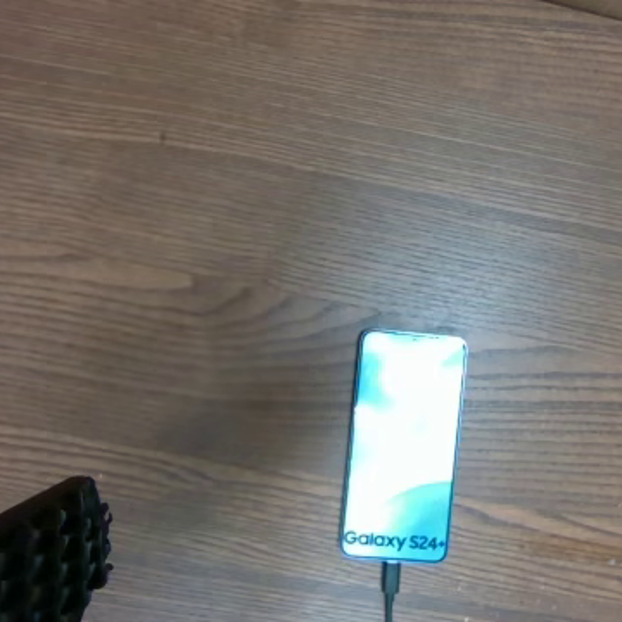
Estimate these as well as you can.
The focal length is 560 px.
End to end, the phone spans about 0.157 metres.
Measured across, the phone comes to 0.076 metres.
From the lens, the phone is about 0.392 metres away.
